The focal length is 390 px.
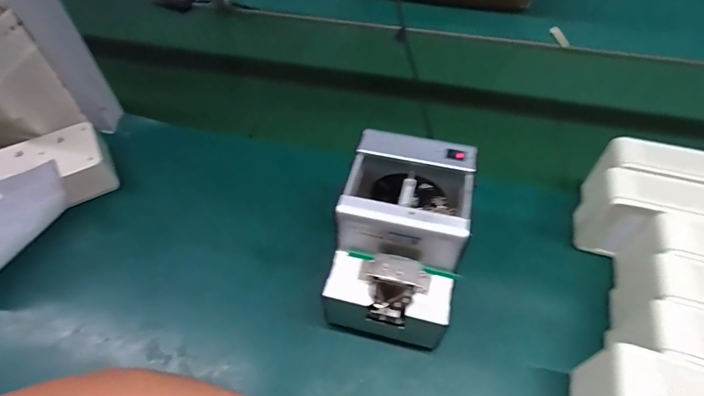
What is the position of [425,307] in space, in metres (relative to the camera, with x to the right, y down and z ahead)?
(0.072, 0.107, 0.386)

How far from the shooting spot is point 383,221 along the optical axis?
36.5cm

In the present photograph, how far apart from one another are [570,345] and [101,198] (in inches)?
25.29

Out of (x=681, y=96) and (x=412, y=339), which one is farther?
(x=681, y=96)

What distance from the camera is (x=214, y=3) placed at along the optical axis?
90.3cm

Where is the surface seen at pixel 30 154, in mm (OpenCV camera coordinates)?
(-448, -61, 549)

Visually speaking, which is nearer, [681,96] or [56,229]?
[56,229]

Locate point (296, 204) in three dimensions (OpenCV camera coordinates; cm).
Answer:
(-11.0, 1.3, 77.9)

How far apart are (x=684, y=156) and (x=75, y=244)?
2.615 ft

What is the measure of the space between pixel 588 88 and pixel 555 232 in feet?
1.692

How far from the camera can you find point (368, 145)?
421 millimetres

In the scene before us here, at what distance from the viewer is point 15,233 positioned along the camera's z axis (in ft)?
1.620

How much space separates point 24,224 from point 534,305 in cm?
64.3

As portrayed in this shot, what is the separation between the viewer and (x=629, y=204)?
16.69 inches

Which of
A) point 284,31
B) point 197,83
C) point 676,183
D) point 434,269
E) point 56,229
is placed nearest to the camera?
point 434,269

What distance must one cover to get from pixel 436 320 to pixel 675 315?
209 millimetres

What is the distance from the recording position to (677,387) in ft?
1.041

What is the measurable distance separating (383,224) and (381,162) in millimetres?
85

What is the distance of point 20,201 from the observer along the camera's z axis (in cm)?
48.7

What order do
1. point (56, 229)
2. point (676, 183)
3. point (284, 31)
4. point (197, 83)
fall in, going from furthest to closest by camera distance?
point (284, 31), point (197, 83), point (56, 229), point (676, 183)

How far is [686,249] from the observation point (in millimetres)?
390

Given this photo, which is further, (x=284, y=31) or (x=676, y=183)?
(x=284, y=31)

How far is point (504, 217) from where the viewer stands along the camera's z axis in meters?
0.534
